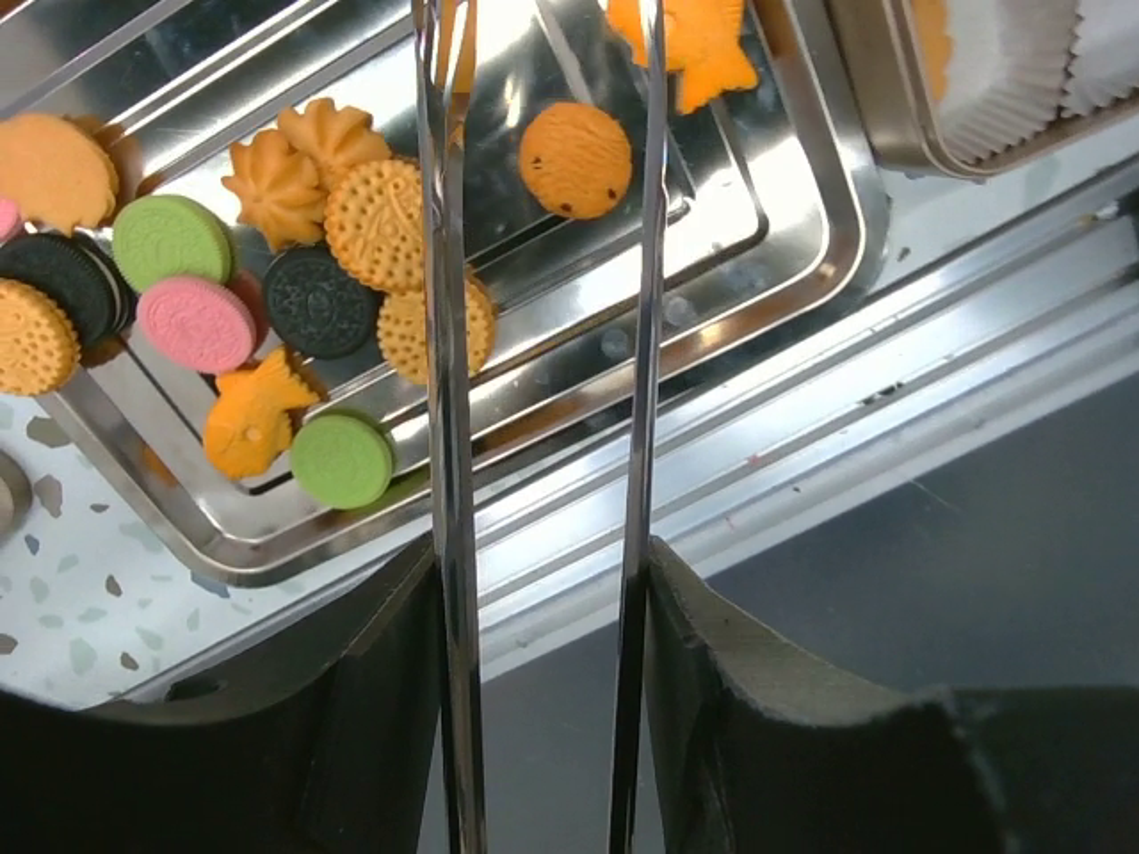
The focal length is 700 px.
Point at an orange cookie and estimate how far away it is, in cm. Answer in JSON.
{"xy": [57, 173], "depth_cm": 25.3}
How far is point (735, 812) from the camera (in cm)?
6.2
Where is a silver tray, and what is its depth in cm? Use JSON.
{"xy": [773, 169], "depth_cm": 27.3}
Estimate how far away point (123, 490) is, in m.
0.312
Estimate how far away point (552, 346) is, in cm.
30.1
